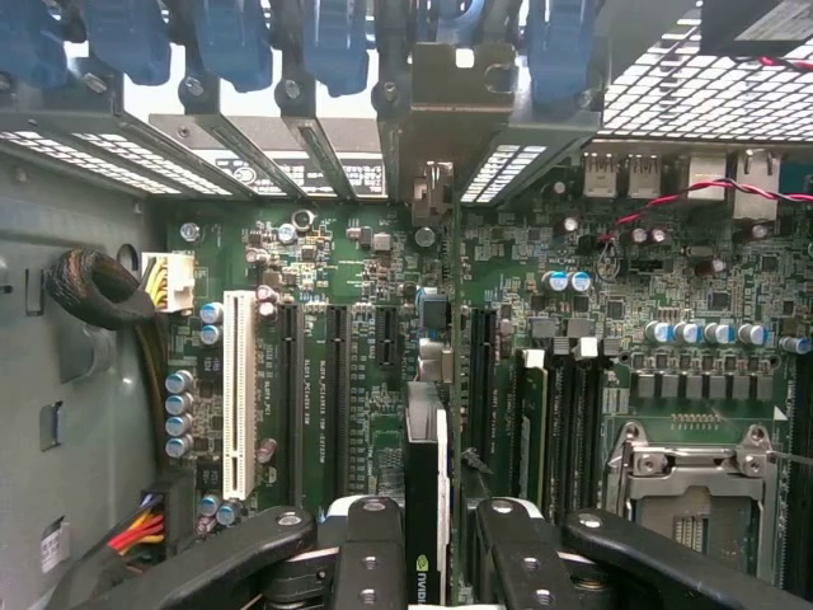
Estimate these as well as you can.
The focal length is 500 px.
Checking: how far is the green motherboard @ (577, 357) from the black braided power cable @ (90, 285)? 17.4 cm.
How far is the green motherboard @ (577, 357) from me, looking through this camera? 20.0 cm.
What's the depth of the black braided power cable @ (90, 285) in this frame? 15.3 cm.
